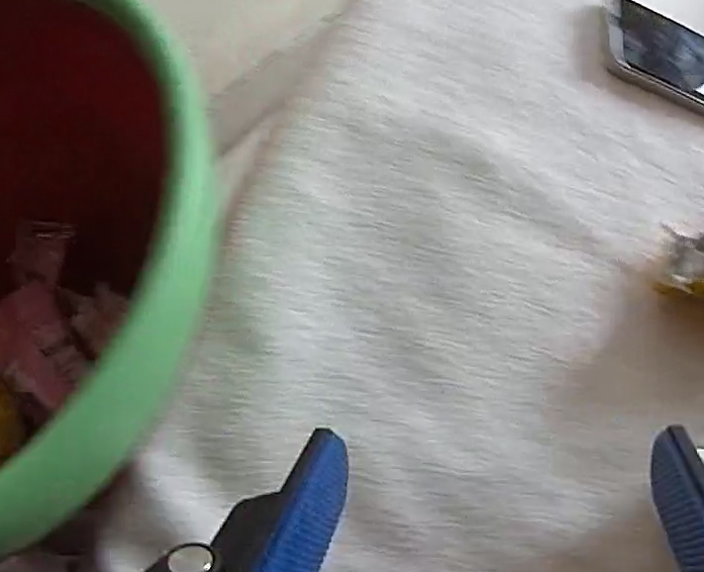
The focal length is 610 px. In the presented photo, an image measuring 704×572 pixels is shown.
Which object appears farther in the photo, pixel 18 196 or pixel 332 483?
pixel 18 196

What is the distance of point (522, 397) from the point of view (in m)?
0.206

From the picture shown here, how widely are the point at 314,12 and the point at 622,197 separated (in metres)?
0.624

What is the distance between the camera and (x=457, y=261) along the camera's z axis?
226 mm

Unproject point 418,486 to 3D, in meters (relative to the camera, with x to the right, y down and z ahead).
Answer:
(0.019, 0.064, 0.188)

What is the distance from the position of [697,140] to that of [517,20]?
12.0 centimetres

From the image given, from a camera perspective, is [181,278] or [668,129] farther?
[668,129]

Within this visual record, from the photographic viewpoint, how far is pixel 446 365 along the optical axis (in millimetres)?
208

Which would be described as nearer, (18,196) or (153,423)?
(153,423)

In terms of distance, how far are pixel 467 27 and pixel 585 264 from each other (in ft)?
0.465

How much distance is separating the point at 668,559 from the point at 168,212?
20.8 centimetres

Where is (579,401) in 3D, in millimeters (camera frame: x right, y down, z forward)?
(82, 43, 208)

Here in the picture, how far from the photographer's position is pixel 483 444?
0.197 metres

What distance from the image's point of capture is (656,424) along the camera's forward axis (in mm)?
208

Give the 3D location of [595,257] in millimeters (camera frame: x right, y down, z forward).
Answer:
(100, -12, 238)

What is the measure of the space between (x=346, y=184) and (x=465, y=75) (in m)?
0.090

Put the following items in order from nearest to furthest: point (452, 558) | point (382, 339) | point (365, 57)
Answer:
point (452, 558), point (382, 339), point (365, 57)

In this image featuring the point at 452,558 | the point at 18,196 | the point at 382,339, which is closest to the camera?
the point at 452,558

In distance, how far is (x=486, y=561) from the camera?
17.9cm

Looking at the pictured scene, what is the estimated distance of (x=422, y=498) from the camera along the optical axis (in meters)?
0.186

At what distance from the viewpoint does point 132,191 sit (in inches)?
11.76

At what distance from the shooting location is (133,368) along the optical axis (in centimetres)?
16.3

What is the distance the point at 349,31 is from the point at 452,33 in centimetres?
5.4
